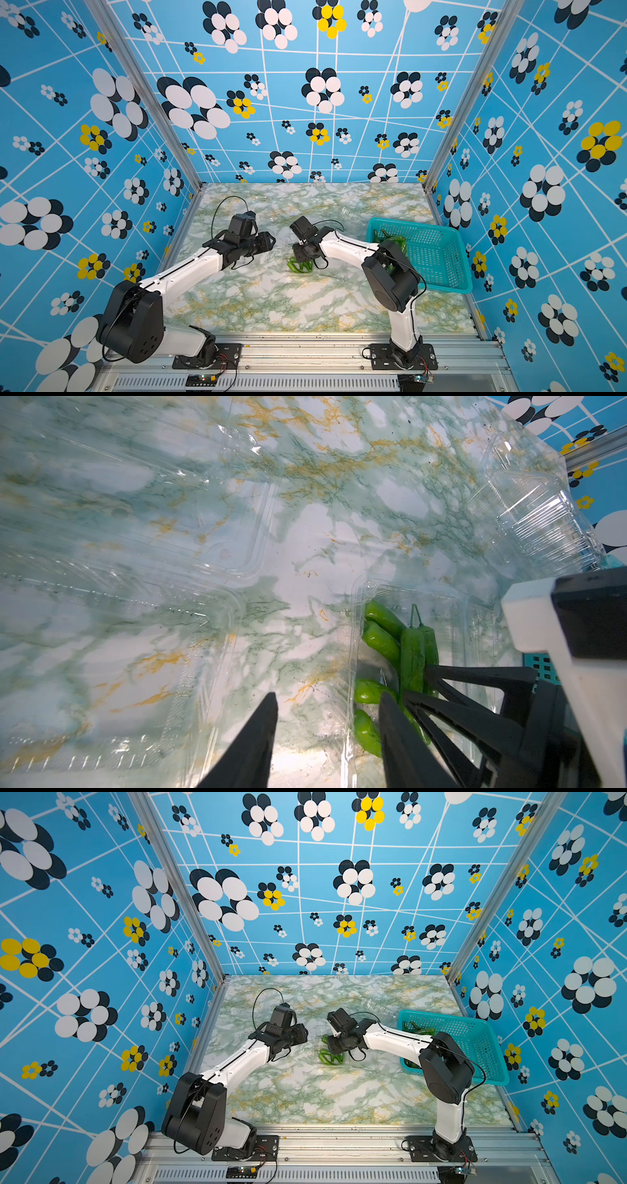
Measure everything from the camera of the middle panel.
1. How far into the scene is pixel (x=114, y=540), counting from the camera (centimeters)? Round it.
15
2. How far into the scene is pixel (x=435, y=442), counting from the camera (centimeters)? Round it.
33
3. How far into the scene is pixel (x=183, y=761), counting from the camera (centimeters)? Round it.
16
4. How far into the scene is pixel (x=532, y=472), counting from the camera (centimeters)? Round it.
46
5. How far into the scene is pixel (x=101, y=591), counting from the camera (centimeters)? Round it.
15
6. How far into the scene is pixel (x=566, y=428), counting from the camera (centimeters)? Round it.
51
